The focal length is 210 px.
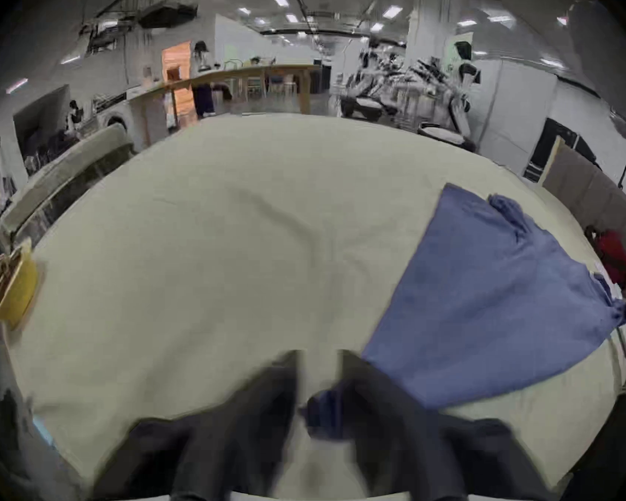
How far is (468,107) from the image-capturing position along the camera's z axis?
1601 mm

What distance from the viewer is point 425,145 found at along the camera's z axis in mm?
561

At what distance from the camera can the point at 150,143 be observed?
157.2 centimetres

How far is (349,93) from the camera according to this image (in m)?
2.818

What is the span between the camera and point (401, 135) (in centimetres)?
59.8

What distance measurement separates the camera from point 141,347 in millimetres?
136

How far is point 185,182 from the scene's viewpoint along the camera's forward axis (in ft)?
1.020
